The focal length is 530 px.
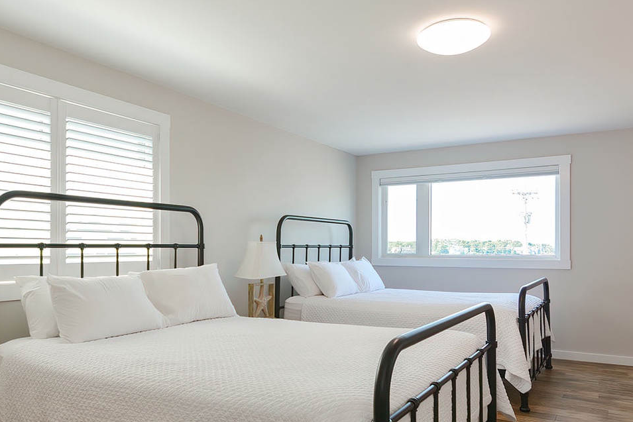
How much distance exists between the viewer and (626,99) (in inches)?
163

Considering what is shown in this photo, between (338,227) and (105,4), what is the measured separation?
13.0 feet

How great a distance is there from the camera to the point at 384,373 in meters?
1.45

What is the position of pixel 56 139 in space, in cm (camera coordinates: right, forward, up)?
(-150, 303, 41)

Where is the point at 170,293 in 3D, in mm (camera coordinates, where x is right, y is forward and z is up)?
(-851, 3026, -482)

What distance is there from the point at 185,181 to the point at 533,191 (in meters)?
3.62

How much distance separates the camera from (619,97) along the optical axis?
13.4ft

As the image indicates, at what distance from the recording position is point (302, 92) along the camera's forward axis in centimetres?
393

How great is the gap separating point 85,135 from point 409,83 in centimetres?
215

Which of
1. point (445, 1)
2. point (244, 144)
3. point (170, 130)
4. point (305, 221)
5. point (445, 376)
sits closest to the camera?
point (445, 376)

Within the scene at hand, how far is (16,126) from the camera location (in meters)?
2.83

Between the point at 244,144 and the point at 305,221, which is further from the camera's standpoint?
the point at 305,221

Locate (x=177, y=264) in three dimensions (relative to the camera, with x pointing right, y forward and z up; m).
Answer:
(-1.01, 3.78, -0.39)

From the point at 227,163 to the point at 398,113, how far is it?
1.49 meters

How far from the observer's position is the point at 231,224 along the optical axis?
4.33 m

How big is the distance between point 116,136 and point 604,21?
283cm

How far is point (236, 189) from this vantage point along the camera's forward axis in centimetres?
441

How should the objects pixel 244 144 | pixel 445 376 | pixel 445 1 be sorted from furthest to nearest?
pixel 244 144
pixel 445 1
pixel 445 376

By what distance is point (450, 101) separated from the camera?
13.7 ft

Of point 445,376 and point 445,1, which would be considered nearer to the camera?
point 445,376

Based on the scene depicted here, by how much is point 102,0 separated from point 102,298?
4.62 feet

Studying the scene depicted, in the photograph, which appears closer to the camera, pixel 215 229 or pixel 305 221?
pixel 215 229

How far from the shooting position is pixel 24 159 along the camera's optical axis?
2854mm
